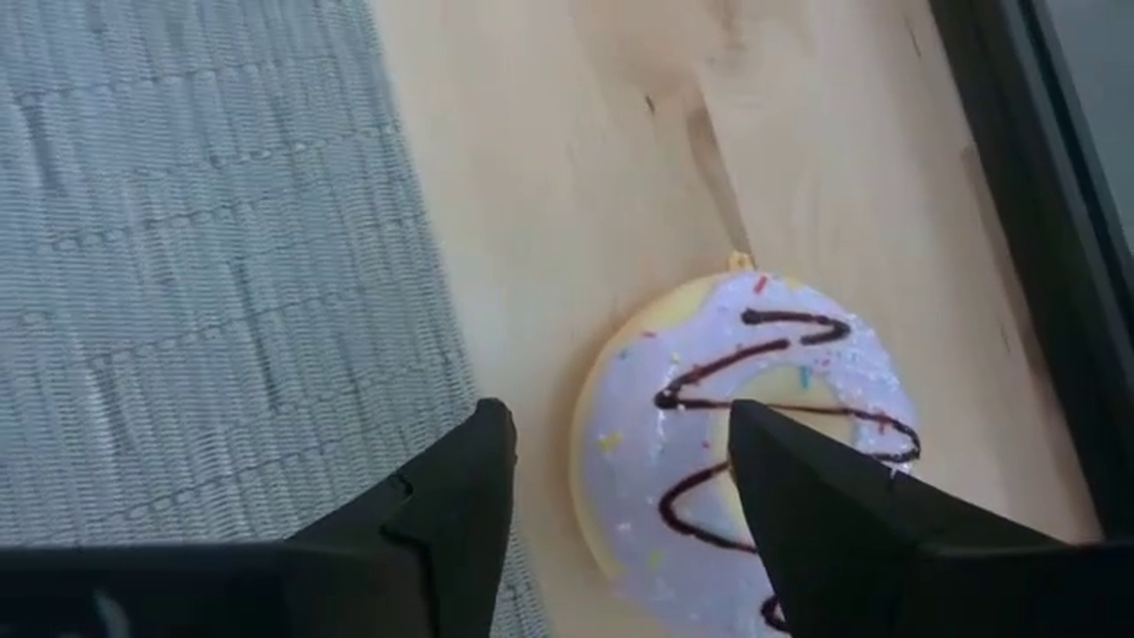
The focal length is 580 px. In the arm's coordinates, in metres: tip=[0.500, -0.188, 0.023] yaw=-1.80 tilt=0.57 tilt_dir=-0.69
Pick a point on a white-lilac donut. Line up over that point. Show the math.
White-lilac donut: pixel (665, 452)
Spot straight below the gripper: (604, 419)
Offset right in the picture ≈ 0.011 m
Offset up in the picture ≈ -0.007 m
Picture right, in the arm's axes = (cos(yaw), sin(yaw)) = (cos(-1.80), sin(-1.80)) = (-0.227, -0.974)
Picture up, in the arm's axes = (-sin(yaw), cos(yaw)) = (0.974, -0.227)
Move = offset right × picture right + offset up × picture up = 0.011 × (-0.227, -0.974) + (-0.007) × (0.974, -0.227) = (-0.009, -0.009) m
New position = tip + move = (0.500, -0.188) + (-0.009, -0.009) = (0.491, -0.197) m
Distance to move = √((-0.009)² + (-0.009)²) = 0.013 m
Lined up already (within 0.02 m)? 0.013 < 0.02, so yes
